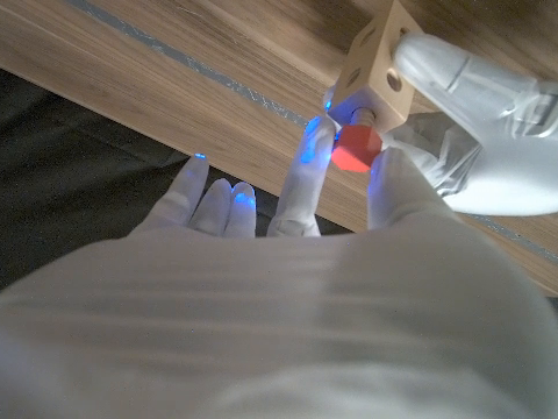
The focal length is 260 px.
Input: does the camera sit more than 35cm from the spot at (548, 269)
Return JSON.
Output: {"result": true}
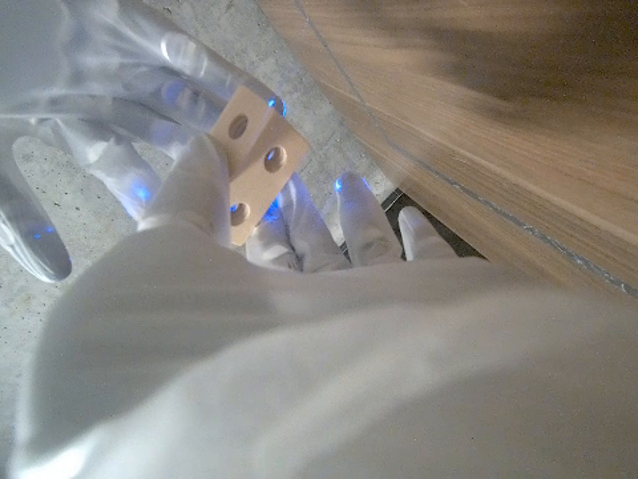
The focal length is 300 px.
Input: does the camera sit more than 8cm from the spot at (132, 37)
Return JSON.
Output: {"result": true}
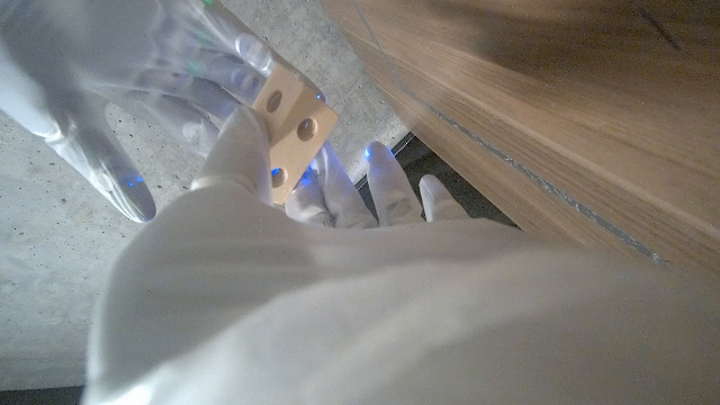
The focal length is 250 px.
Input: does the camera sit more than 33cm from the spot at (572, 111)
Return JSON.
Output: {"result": false}
